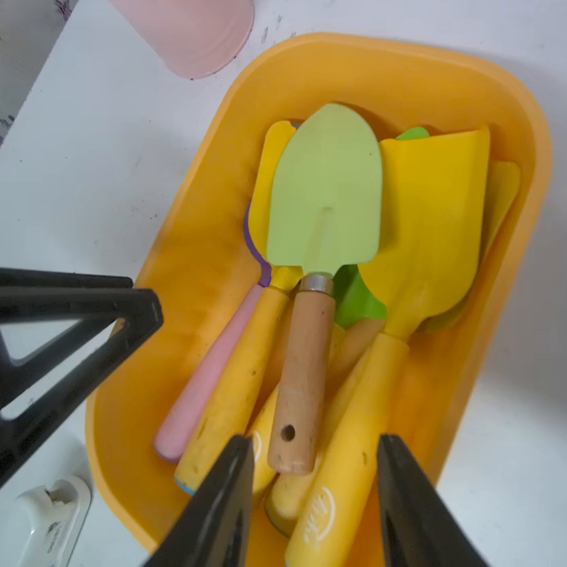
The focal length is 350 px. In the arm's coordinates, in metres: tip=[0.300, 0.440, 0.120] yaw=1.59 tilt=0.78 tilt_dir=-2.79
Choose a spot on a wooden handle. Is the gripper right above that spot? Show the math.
Wooden handle: at (302, 376)
Where the gripper would land: (353, 416)
Offset right in the picture: about -0.022 m
Offset up in the picture: about 0.016 m
Picture right, in the arm's axes = (cos(yaw), sin(yaw)) = (cos(1.59), sin(1.59)) = (-0.019, 1.000)
Picture up, in the arm's axes = (-sin(yaw), cos(yaw)) = (-1.000, -0.019)
Move = offset right * picture right + offset up * picture up = -0.022 * (-0.019, 1.000) + 0.016 * (-1.000, -0.019) = (-0.016, -0.022) m
Target = tip + move = (0.300, 0.440) + (-0.016, -0.022) = (0.284, 0.418) m
Length of the move = sqrt((-0.016)^2 + (-0.022)^2) = 0.027 m
Lined up (within 0.02 m)? 0.027 >= 0.02, so no
